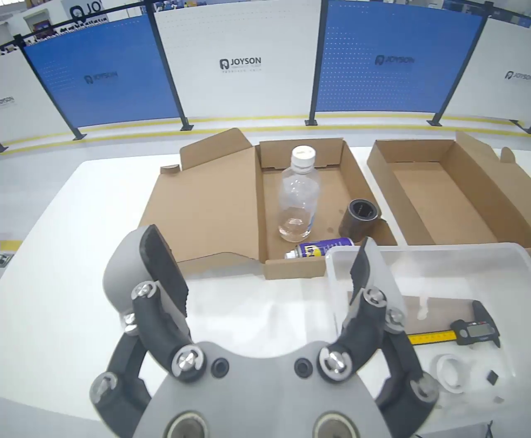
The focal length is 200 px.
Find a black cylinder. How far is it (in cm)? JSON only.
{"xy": [362, 213], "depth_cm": 35.7}
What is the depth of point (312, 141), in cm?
47.2
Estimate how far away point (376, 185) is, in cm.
46.8
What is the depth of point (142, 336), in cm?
7.1
